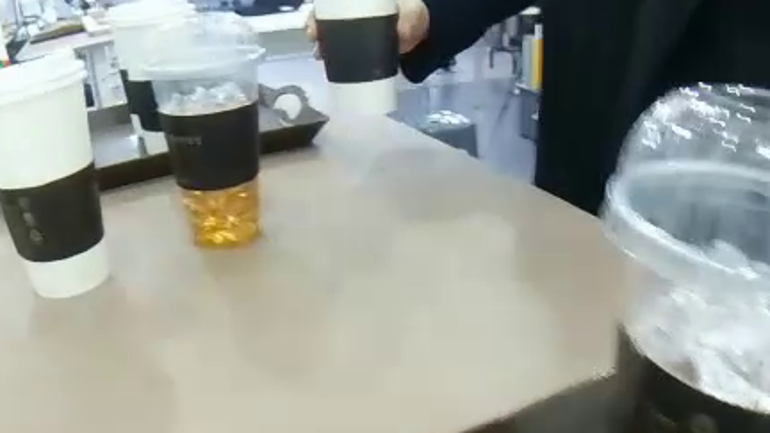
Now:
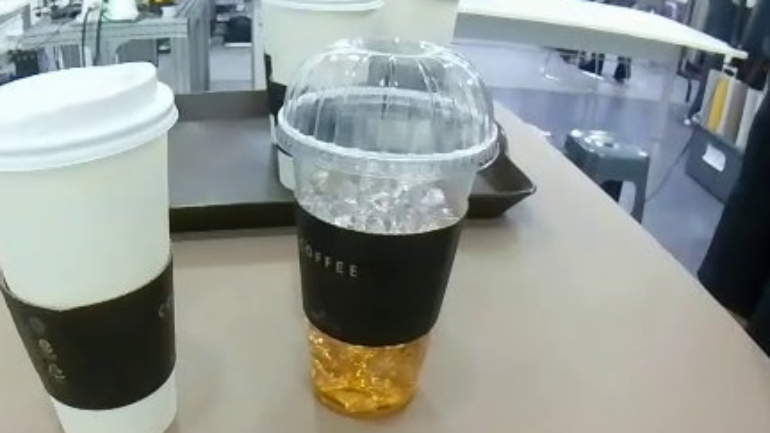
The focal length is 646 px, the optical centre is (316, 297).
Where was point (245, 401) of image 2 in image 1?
[152, 257]
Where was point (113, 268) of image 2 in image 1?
[66, 156]
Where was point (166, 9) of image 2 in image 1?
hidden
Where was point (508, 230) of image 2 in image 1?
[316, 150]
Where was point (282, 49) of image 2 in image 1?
[133, 58]
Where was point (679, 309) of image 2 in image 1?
[444, 164]
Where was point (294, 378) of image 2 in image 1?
[181, 241]
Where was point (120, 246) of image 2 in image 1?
[68, 143]
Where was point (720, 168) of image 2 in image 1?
hidden
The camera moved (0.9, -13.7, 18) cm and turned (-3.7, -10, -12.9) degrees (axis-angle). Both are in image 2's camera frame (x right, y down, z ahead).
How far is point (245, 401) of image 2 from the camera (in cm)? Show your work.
In image 1: (152, 257)
Lens distortion: small
Without the rotation = (152, 257) rotated by (3.7, 10, 12.9) degrees = (284, 194)
Shift in y = 194 - 401 = -207 px
Pixels from centre = 194 - 297 = -103 px
Depth = (focal length * move down - pixels from centre * move ahead) / shift = (646 * (-13.7) - (-103) * 18) / (-207) = (-8850.2 - (-1854)) / (-207) = -6996.2 / (-207) = 33.8 cm
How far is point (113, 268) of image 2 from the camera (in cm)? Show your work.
In image 1: (66, 156)
Lens distortion: too large to triangulate
Estimated depth: about 23.5 cm
